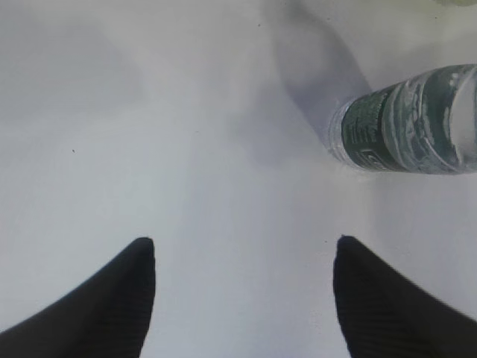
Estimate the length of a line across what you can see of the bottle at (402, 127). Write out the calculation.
Real size ≈ 5.0 cm
Endpoints: (402, 83), (402, 171)
Apparent size = 171 - 83 = 88 px
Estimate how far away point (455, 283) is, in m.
0.309
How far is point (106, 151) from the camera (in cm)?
26.3
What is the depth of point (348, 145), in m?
0.255
